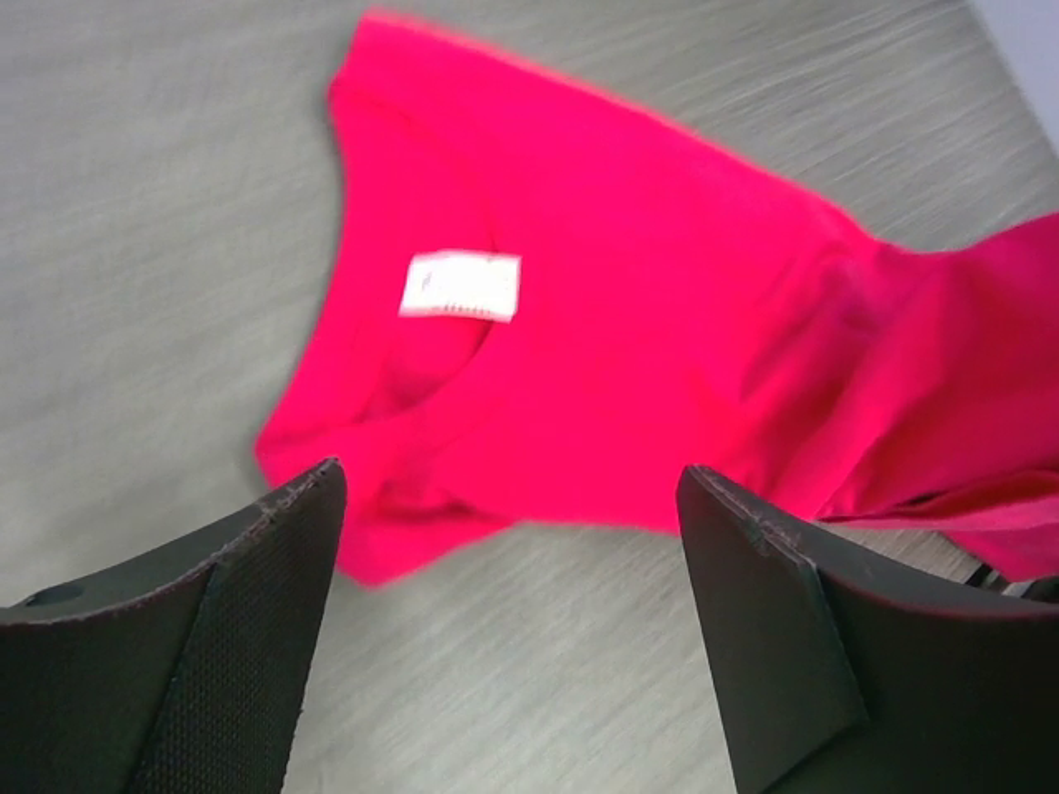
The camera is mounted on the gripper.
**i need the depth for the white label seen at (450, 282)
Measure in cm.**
around 25 cm

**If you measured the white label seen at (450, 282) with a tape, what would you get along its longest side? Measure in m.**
around 0.04 m

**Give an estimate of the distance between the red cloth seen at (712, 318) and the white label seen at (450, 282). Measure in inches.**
around 5 in

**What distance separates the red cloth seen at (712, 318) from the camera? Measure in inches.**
around 12 in

